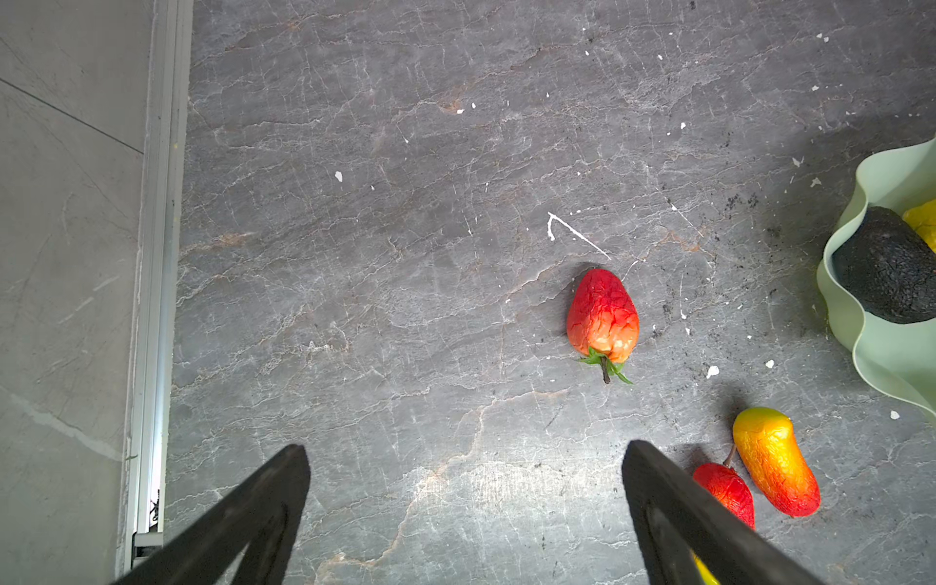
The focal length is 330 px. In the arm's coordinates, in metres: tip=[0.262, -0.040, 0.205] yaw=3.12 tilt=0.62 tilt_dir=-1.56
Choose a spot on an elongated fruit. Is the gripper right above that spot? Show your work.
Elongated fruit: pixel (768, 449)
Going straight down, the gripper lands at: (469, 380)
Error right in the picture: about 0.233 m
Error up in the picture: about -0.048 m
Picture right, in the arm's axes = (cos(yaw), sin(yaw)) = (cos(3.12), sin(3.12)) = (-1.000, 0.022)
Picture up, in the arm's axes = (-sin(yaw), cos(yaw)) = (-0.022, -1.000)
Move = error right * picture right + error up * picture up = 0.233 * (-1.000, 0.022) + (-0.048) * (-0.022, -1.000) = (-0.232, 0.053) m
Goal = tip + move = (0.262, -0.040) + (-0.232, 0.053) = (0.030, 0.013) m
Distance to move = sqrt((-0.232)^2 + 0.053^2) = 0.238 m
Lined up (within 0.02 m)? 0.238 >= 0.02, so no
